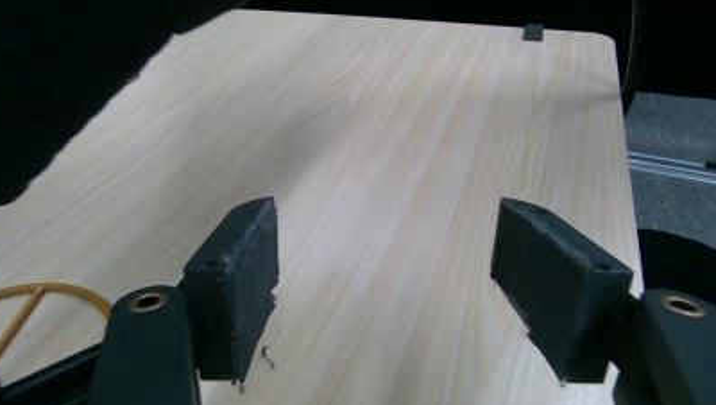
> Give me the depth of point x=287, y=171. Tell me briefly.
In this image, the depth of point x=287, y=171 is roughly 297 millimetres.
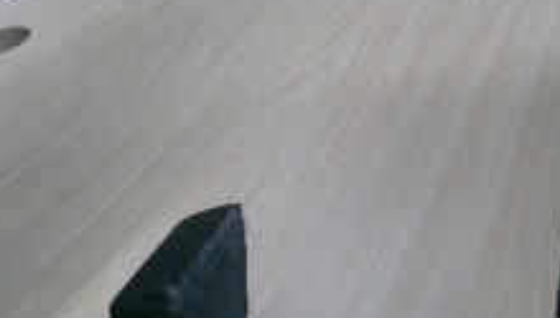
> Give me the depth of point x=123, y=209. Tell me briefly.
In this image, the depth of point x=123, y=209 is roughly 288 millimetres.
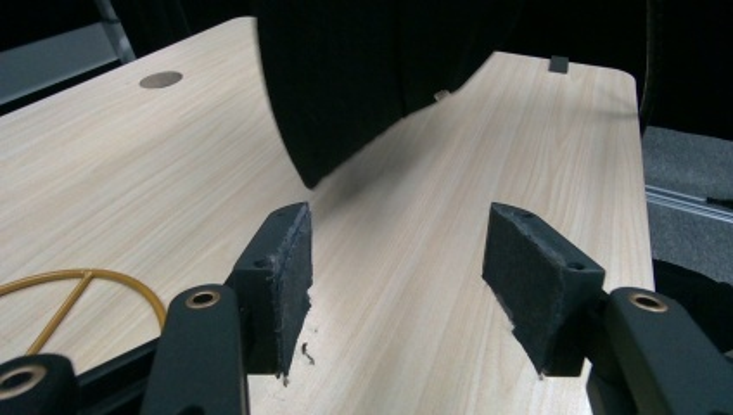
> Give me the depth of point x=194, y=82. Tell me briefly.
In this image, the depth of point x=194, y=82 is roughly 448 millimetres.
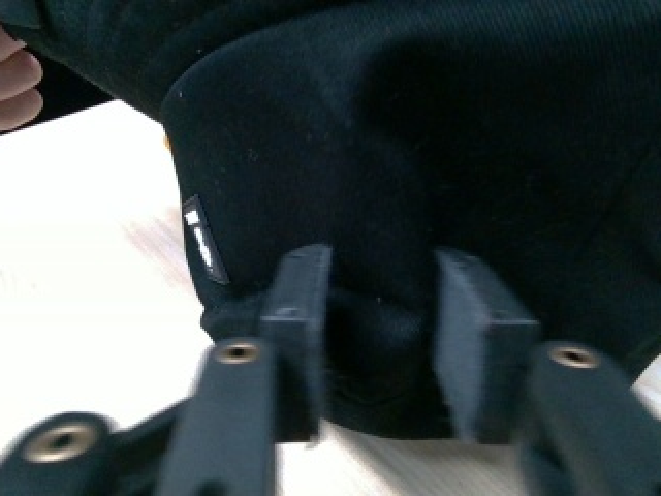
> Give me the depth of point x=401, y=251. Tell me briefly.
In this image, the depth of point x=401, y=251 is roughly 94 millimetres.
